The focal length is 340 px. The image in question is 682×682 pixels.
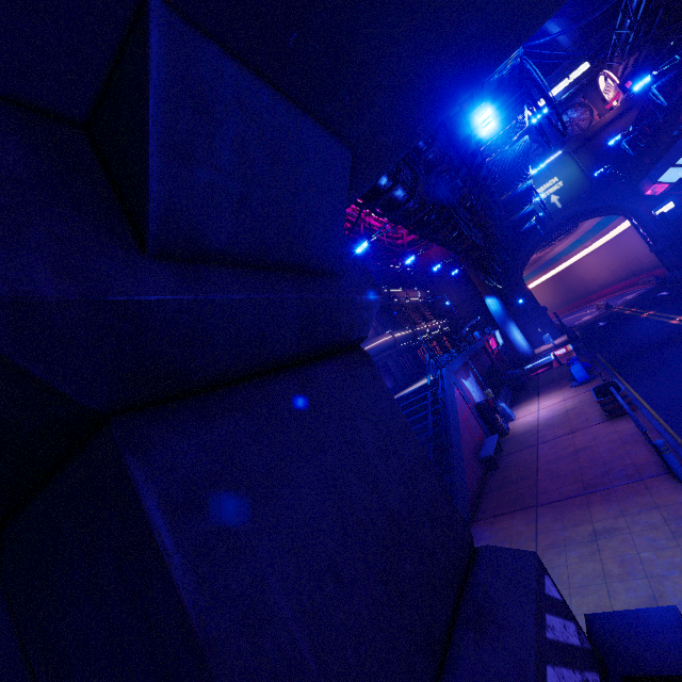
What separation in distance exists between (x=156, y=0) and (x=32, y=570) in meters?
2.78

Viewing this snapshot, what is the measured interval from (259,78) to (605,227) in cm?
6081

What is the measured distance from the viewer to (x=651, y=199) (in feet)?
117

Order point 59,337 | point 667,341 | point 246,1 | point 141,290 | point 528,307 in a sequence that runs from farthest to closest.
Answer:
point 528,307
point 667,341
point 246,1
point 141,290
point 59,337

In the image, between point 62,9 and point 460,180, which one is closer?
point 62,9

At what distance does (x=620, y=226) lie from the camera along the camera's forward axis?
4594 centimetres

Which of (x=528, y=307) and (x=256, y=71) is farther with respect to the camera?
(x=528, y=307)

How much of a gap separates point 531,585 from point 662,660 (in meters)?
1.17

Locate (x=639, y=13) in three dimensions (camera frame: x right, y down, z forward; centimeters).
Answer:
(2452, -2688, 2797)

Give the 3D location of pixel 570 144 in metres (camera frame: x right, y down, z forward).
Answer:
(25.78, -22.07, 38.28)

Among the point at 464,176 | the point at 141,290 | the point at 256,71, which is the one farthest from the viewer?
the point at 464,176

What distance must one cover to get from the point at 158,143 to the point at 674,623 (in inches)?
192

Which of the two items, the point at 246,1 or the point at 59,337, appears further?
the point at 246,1

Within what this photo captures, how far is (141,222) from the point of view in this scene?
1.44 m

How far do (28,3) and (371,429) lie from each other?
8.36 ft

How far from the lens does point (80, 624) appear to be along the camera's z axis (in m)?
1.61

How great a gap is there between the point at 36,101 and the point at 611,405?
667 inches

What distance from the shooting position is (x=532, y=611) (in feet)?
7.79

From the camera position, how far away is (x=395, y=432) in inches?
106

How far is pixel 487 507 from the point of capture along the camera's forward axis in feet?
39.2

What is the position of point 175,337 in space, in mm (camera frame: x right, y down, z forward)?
(-708, -16, 1457)

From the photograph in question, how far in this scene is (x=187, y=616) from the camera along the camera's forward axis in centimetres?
113

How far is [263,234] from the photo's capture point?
1997mm
